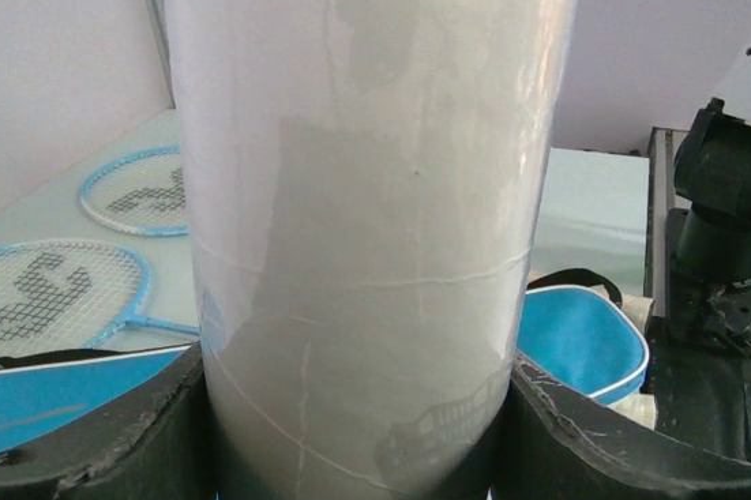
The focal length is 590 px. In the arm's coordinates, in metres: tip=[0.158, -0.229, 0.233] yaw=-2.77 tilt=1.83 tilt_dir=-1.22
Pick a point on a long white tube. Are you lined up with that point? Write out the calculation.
Long white tube: at (371, 55)
Where the gripper would land if lowered vertically: below the image
Gap right in the image: about 0.009 m
Gap up in the image: about -0.043 m, after correcting for the viewing angle (in raw pixels, the point is above the landing spot)
Image right, in the arm's axes = (cos(yaw), sin(yaw)) = (cos(-2.77), sin(-2.77)) = (-0.932, -0.363)
Image up, in the arm's axes = (-sin(yaw), cos(yaw)) = (0.363, -0.932)
Move = gap right * image right + gap up * image up = 0.009 * (-0.932, -0.363) + (-0.043) * (0.363, -0.932) = (-0.024, 0.037) m
New position = tip + move = (0.158, -0.229) + (-0.024, 0.037) = (0.134, -0.192) m
Length of the move = sqrt((-0.024)^2 + 0.037^2) = 0.044 m
Lined up (within 0.02 m)? 0.044 >= 0.02, so no
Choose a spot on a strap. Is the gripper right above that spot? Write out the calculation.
Strap: at (575, 275)
Where the gripper would land if lowered vertically: below the image
Gap right in the image: about 0.152 m
Gap up in the image: about 0.264 m
Image right, in the arm's axes = (cos(yaw), sin(yaw)) = (cos(-2.77), sin(-2.77)) = (-0.932, -0.363)
Image up, in the arm's axes = (-sin(yaw), cos(yaw)) = (0.363, -0.932)
Move = gap right * image right + gap up * image up = 0.152 * (-0.932, -0.363) + 0.264 * (0.363, -0.932) = (-0.046, -0.301) m
New position = tip + move = (0.158, -0.229) + (-0.046, -0.301) = (0.112, -0.530) m
Length of the move = sqrt((-0.046)^2 + (-0.301)^2) = 0.304 m
Lined up (within 0.02 m)? 0.304 >= 0.02, so no
